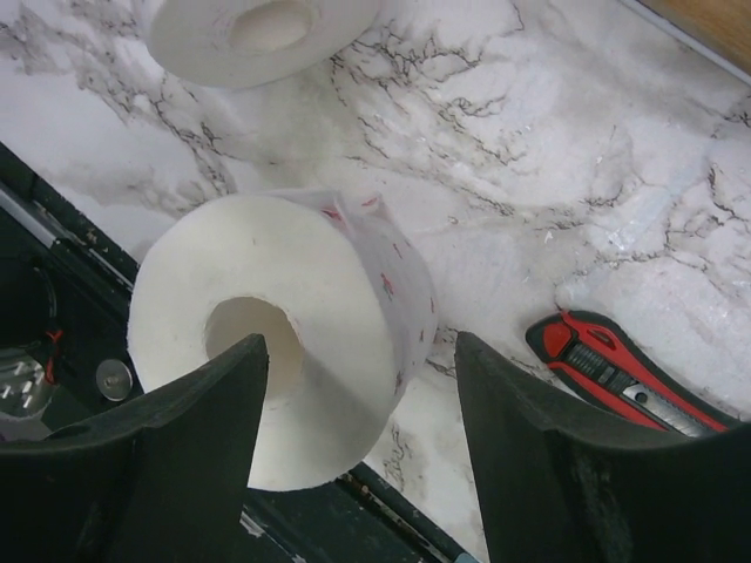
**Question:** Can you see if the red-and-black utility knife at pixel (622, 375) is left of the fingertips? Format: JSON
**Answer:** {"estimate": false}

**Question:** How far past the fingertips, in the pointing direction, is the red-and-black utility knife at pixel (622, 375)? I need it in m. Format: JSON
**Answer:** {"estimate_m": 0.030}

